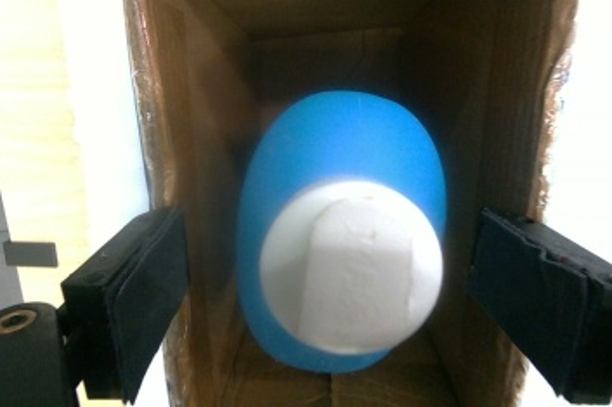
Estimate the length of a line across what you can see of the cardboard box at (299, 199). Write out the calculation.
True size ≈ 8.3 cm
Edge pixels: (155, 199), (536, 199)
Size in pixels = 536 - 155 = 381 px
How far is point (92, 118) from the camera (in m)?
0.273
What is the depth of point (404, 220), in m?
0.071
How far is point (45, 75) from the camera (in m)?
0.277
